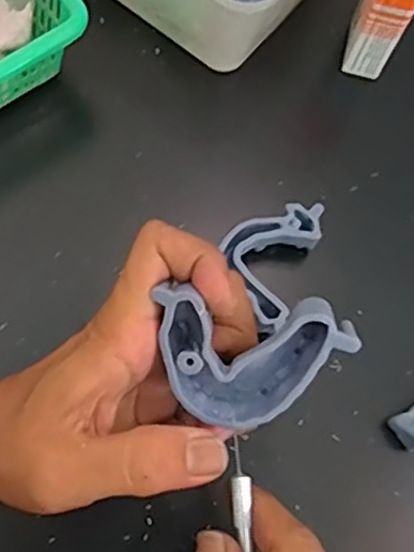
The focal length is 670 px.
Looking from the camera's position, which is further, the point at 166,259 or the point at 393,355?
the point at 393,355

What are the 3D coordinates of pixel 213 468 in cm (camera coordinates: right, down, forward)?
(0.2, 7.2, 24.6)

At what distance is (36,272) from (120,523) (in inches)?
5.53

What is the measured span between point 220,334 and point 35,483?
0.324 feet

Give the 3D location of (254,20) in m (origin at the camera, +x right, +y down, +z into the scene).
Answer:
(0.024, -0.136, 0.370)

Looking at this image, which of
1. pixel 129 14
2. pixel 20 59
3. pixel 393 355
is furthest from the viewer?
pixel 129 14

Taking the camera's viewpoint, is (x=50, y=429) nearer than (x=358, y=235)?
Yes

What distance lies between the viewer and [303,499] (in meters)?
0.341

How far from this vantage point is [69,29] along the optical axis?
34.8 cm

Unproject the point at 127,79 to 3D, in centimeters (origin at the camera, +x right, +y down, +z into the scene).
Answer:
(-4.9, -12.0, 41.4)

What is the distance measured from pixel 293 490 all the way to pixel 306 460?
1.7 centimetres

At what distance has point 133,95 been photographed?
0.415 meters

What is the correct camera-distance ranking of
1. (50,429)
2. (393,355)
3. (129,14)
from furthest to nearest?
(129,14) → (393,355) → (50,429)

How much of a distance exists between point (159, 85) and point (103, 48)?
1.60 inches

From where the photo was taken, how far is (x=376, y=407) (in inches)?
14.37

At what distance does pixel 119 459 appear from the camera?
23.3 cm

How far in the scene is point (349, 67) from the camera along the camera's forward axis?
1.390 ft

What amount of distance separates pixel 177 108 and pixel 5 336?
0.181m

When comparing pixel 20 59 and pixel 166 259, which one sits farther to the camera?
pixel 20 59

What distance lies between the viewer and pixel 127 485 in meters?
0.233

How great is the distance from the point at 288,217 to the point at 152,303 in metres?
0.129

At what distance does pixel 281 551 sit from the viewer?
0.772ft

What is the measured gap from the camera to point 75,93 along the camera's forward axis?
1.322 feet
